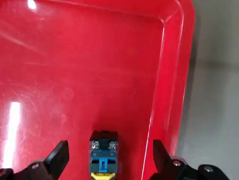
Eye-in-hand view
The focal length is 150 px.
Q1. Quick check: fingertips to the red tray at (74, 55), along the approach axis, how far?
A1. approximately 3.5 cm

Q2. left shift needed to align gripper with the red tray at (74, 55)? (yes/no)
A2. yes

